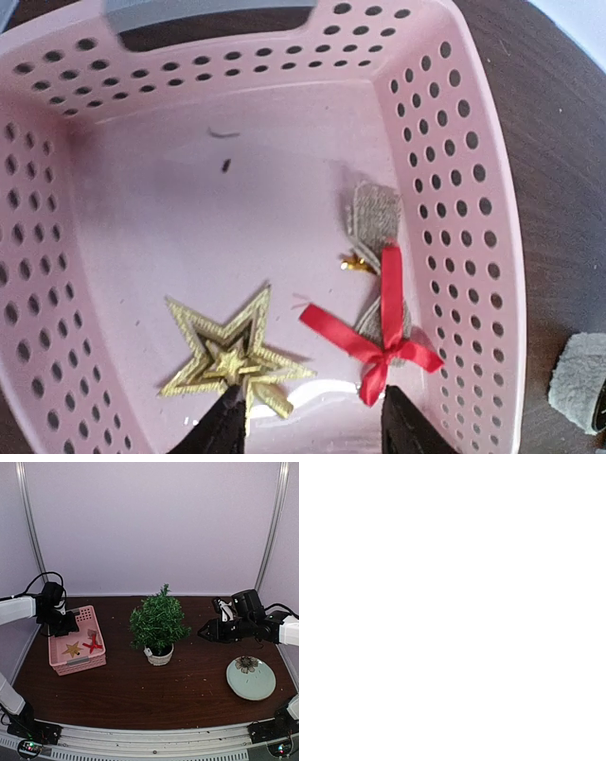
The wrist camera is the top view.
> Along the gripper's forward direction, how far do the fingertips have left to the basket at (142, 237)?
about 7.5 cm
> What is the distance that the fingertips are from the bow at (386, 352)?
about 9.8 cm
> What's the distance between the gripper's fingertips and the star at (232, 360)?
about 8.6 cm
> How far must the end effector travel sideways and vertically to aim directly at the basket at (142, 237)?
9.1 cm to the left, then 2.4 cm up
